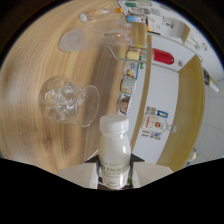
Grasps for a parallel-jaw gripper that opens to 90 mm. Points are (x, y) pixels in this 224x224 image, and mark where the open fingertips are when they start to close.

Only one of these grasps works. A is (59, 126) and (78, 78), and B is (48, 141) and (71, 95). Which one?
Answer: A

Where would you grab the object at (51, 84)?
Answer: [[65, 129], [77, 76]]

